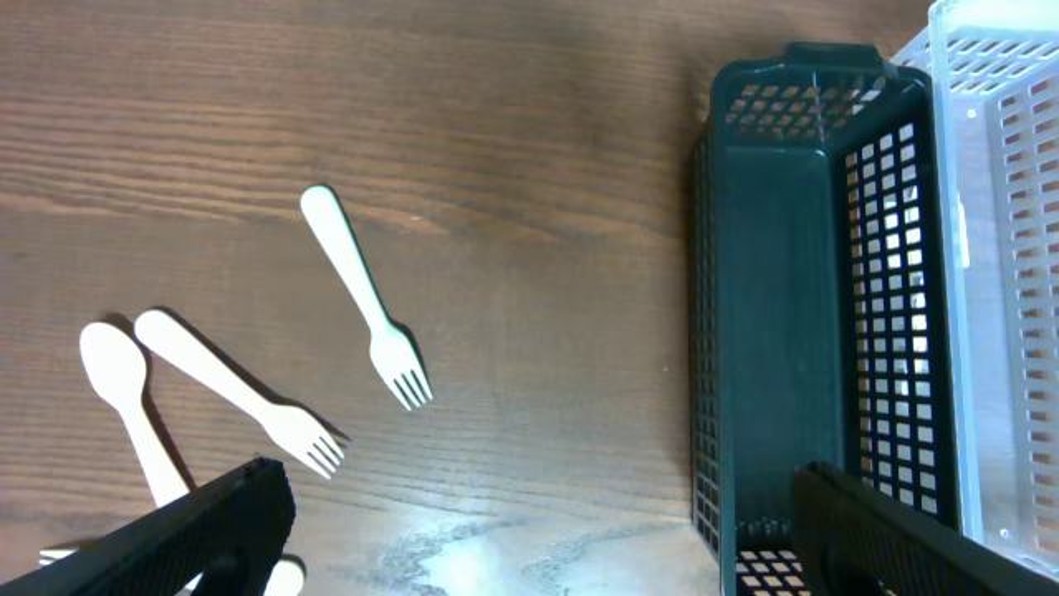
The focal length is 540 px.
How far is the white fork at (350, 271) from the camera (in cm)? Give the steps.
True size ≈ 16.0 cm
Edges: (309, 188), (417, 404)
Size in pixels = √((417 − 309)² + (404 − 188)²) = 241 px
Depth = focal length × true size ÷ size in pixels = 540 × 16.0 ÷ 241 = 35.9 cm
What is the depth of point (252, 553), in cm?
8.8
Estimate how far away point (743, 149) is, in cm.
37.3
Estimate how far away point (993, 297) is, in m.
0.366
